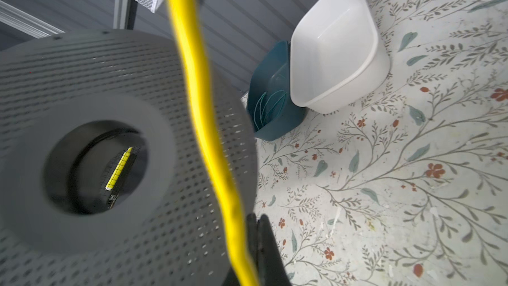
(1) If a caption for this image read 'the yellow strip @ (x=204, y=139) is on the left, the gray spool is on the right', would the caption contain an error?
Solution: yes
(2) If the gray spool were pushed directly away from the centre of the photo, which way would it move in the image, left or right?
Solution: left
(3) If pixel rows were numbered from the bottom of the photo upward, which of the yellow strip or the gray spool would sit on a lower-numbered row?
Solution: the yellow strip
